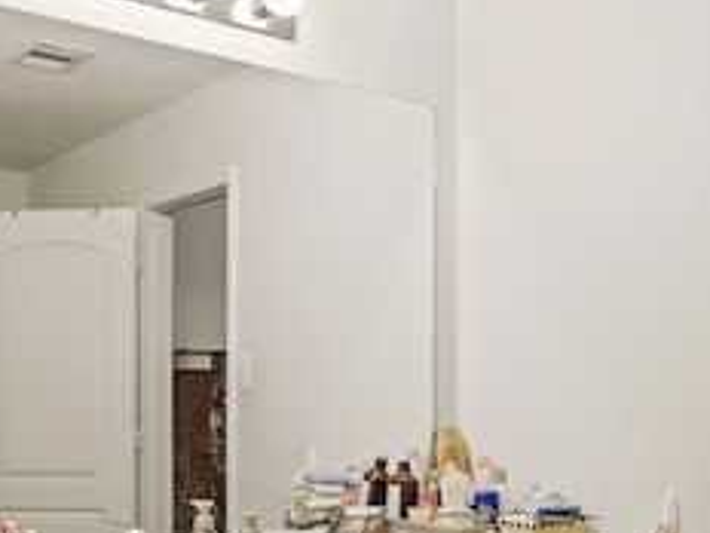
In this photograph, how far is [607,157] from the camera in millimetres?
2307

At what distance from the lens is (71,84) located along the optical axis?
2306 millimetres

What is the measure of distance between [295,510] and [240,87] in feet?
3.23

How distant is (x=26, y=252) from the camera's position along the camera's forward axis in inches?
88.3

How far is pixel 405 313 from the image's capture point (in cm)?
267

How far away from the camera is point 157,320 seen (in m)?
2.39

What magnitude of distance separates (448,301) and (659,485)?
2.66 feet

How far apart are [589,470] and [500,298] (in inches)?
20.3

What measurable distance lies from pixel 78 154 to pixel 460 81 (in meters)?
0.99

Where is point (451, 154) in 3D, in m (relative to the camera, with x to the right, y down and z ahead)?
(0.26, -0.29, 2.76)

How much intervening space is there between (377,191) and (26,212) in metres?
0.82

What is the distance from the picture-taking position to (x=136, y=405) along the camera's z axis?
233 cm

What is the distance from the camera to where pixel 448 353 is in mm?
2689

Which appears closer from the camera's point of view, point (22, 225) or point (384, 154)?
point (22, 225)

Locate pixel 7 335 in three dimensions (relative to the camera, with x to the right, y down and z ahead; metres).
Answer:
(-0.66, 0.15, 2.22)

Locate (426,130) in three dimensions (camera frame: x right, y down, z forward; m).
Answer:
(0.20, -0.35, 2.72)

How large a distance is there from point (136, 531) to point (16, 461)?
0.89ft

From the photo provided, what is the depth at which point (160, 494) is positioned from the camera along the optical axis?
231 centimetres

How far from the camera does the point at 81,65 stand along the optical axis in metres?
2.31

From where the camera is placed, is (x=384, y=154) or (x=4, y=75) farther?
(x=384, y=154)
